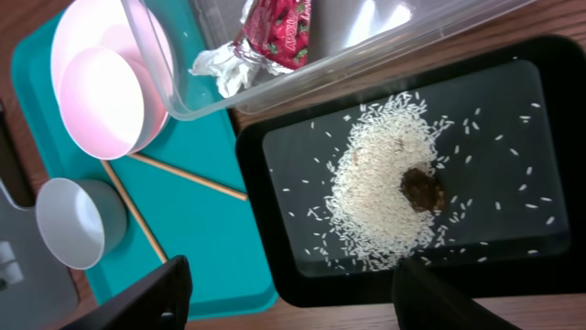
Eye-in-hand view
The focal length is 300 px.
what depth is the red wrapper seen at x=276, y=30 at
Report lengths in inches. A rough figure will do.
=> 10 inches.
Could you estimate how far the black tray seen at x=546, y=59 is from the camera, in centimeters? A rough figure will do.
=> 22 centimeters.
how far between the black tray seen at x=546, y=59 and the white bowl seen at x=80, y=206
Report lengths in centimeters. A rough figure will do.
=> 54 centimeters.
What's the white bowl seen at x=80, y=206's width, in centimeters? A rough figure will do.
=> 11 centimeters.
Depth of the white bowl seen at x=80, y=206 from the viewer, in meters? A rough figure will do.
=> 0.42 meters.
